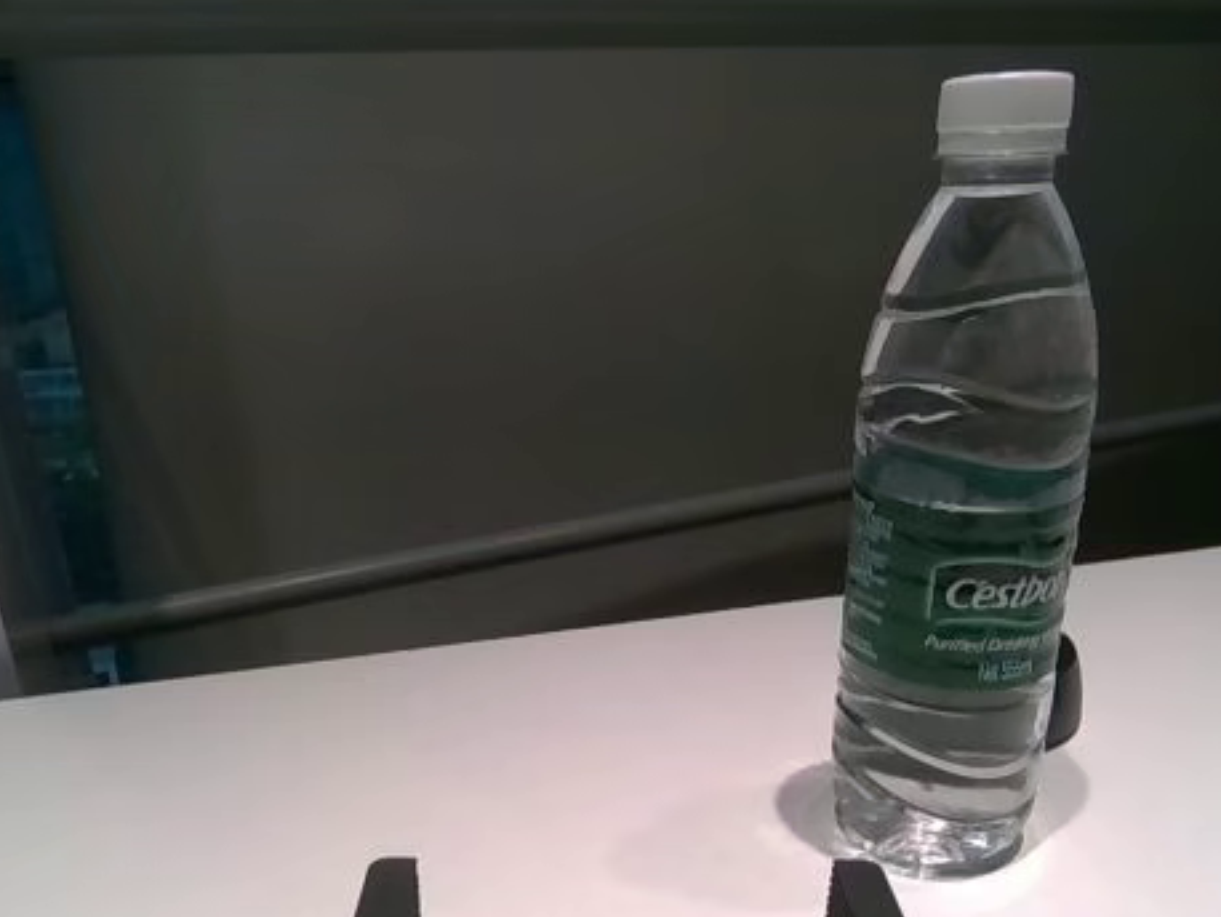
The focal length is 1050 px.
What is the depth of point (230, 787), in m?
0.395
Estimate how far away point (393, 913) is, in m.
0.155
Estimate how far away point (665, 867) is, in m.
0.336
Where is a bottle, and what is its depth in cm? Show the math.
Position in the image: (979, 361)
Endpoints: (917, 875), (1017, 74)
Size in the image = √((1017 − 917)² + (875 − 74)²) = 807 px
True size ≈ 22.2 cm
Depth = focal length × true size / size in the image = 1050 × 22.2 / 807 = 28.9 cm
